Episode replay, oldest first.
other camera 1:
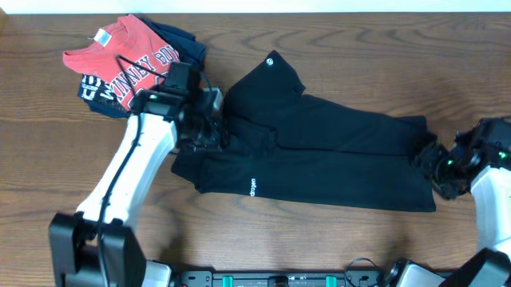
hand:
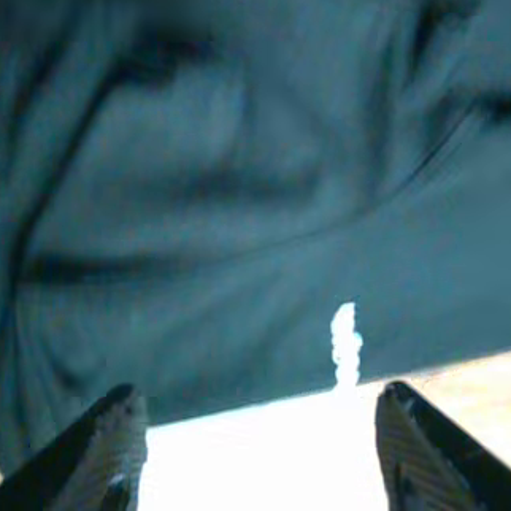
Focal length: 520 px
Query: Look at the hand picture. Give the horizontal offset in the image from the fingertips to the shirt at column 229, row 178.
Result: left by 0.013 m
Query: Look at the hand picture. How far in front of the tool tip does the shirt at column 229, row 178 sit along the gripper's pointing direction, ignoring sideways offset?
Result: approx. 0.125 m
